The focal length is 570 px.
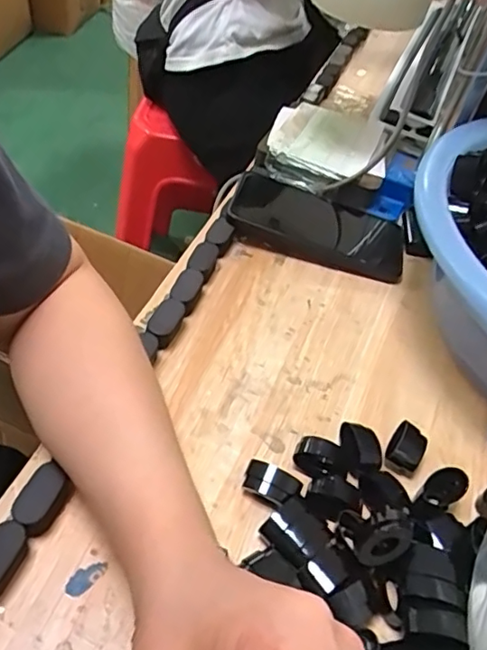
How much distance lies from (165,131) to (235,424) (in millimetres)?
729

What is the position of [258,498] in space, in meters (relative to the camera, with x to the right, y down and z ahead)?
(0.009, 0.103, 0.337)

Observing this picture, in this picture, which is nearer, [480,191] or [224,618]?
[224,618]

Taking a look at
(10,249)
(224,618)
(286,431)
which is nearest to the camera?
(224,618)

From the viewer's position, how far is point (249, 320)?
1.467 feet

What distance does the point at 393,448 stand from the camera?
0.375 metres

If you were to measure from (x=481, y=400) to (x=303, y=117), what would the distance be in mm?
349

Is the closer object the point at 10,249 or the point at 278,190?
the point at 10,249

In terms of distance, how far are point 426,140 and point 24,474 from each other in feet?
1.911

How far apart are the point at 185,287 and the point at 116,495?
0.210m

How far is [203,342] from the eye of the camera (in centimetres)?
42.4

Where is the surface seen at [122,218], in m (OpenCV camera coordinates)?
(-0.244, -0.214, 1.135)

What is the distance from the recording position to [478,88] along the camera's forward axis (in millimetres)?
561

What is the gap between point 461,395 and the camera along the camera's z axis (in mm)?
428

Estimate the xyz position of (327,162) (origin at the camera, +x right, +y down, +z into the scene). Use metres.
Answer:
(0.082, -0.159, 0.557)

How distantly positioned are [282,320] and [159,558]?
26.9 cm

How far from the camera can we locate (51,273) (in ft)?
1.070

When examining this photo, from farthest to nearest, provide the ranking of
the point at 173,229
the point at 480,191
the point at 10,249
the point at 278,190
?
the point at 173,229 → the point at 278,190 → the point at 480,191 → the point at 10,249

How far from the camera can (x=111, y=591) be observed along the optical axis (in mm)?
296

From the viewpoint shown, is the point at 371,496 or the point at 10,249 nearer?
the point at 10,249

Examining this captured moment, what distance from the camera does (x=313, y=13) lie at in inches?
35.43

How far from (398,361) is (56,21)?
8.020ft

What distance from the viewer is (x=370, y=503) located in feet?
1.135
